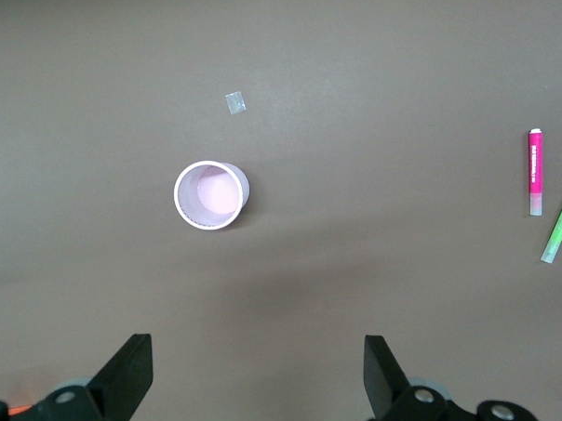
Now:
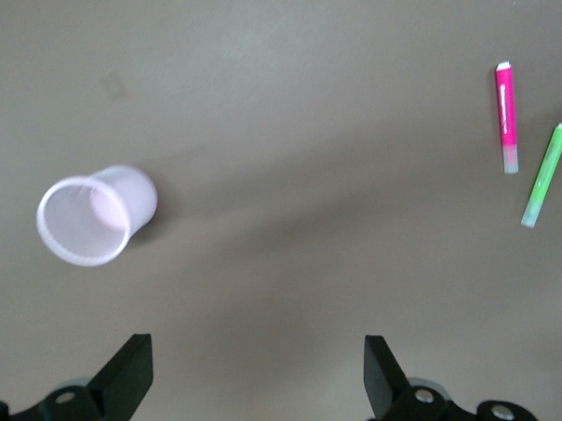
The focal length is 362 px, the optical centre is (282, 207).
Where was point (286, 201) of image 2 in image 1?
[351, 211]
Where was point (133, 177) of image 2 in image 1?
[239, 171]
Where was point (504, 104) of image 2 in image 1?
[534, 160]
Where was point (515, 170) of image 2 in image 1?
[539, 213]
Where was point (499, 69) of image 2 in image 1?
[531, 132]
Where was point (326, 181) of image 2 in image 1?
[386, 200]
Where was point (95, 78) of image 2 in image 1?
[225, 94]
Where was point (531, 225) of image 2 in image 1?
[550, 262]
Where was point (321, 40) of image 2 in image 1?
[399, 92]
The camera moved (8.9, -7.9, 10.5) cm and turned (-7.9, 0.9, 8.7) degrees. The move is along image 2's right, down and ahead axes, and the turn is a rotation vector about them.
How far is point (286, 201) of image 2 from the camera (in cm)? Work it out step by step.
Match in image 1: (351, 211)
Lens distortion: small
With the camera's turn undone = (351, 211) rotated by (7.9, -0.9, -8.7) degrees = (342, 151)
Parallax in x = 342 - 286 = 56 px
Pixels from centre = 342 - 282 = 60 px
Depth = (focal length × move right - pixels from centre × move ahead) / parallax = (362 × 8.9 - 60 × 10.5) / 56 = (3221.8 - 630) / 56 = 2591.8 / 56 = 46.3 cm
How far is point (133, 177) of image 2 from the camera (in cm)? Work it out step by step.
Match in image 1: (239, 171)
Lens distortion: small
With the camera's turn undone = (239, 171) rotated by (7.9, -0.9, -8.7) degrees = (223, 127)
Parallax in x = 223 - 133 = 90 px
Pixels from centre = 223 - 282 = -59 px
Depth = (focal length × move right - pixels from centre × move ahead) / parallax = (362 × 8.9 - (-59) × 10.5) / 90 = (3221.8 - (-619.5)) / 90 = 3841.3 / 90 = 42.7 cm
